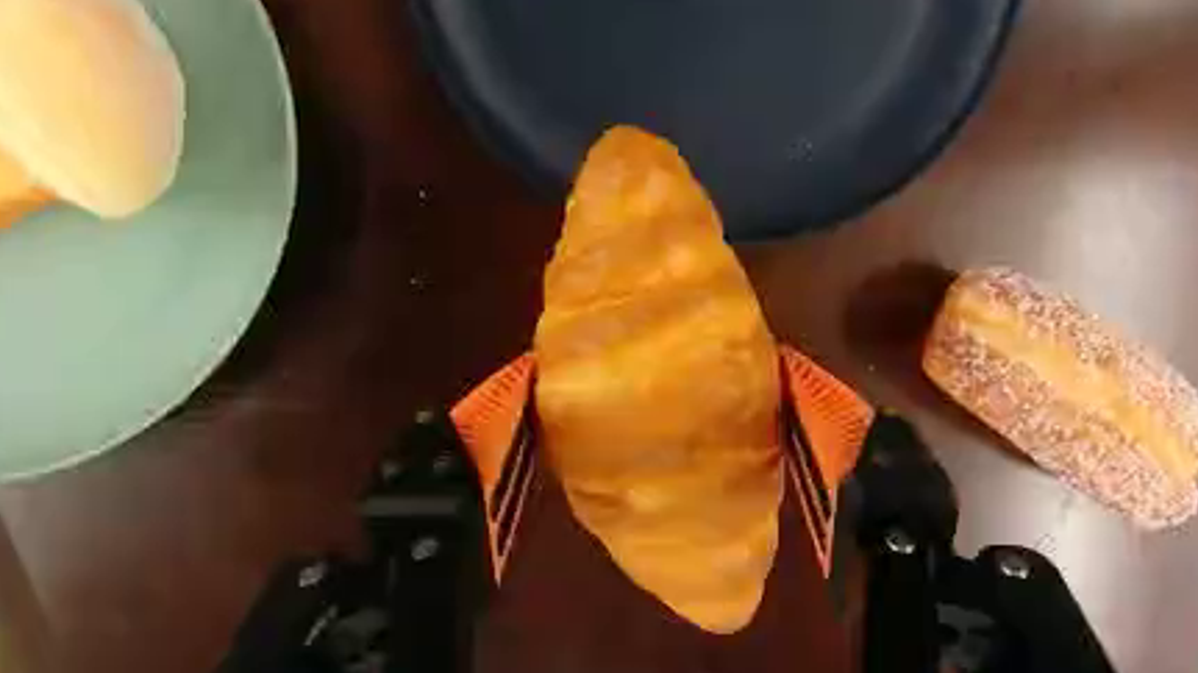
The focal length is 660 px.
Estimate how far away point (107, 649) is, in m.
0.279
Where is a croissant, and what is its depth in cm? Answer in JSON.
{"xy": [665, 387], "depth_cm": 15.8}
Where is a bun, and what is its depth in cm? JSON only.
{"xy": [34, 57], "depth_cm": 21.0}
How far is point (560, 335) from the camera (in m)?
0.165
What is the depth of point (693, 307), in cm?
16.2
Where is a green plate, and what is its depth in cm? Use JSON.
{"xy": [159, 329], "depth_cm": 26.6}
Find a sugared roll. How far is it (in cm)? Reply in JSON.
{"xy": [1079, 399], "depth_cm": 25.1}
